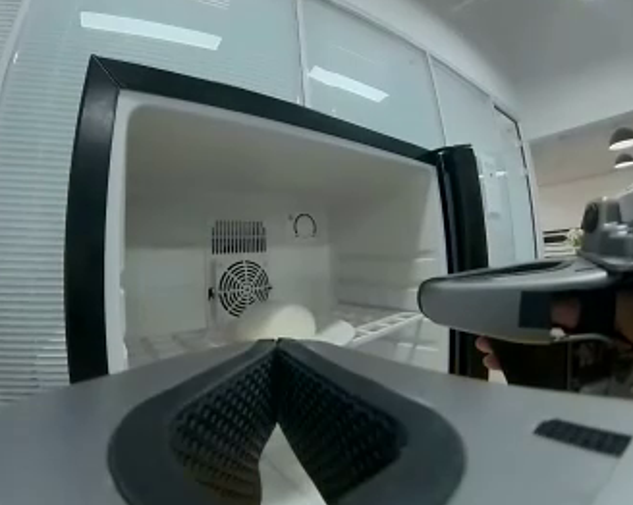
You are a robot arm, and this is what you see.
- Check: point (188, 293) nearer than 23 cm to camera?
[A] Yes [B] No
- B
- Estimate the distance that separates point (176, 33) and point (201, 226).
[A] 13 cm [B] 46 cm [C] 86 cm [D] 25 cm
- C
- What distance is there between point (78, 180) and point (348, 315)?
[A] 39 cm [B] 62 cm
- A
- Q: distance between point (60, 245) and point (188, 293)?
[A] 110 cm [B] 55 cm
- B
- What is the depth value of point (201, 226)?
[A] 70 cm [B] 36 cm
- B
- What distance is point (176, 33) from the camera at?
[A] 131 cm [B] 74 cm
- B
- Of point (60, 245) and point (348, 315), which one is farther from the camera?
[A] point (348, 315) [B] point (60, 245)
- B
- So which is further, point (78, 180) or point (184, 295)?
[A] point (184, 295) [B] point (78, 180)
- A
